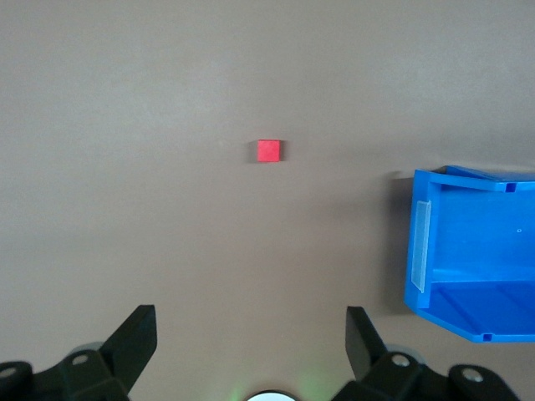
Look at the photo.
### Point to a red cube.
[269, 150]

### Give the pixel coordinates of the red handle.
This image doesn't seem to have a red handle in it.

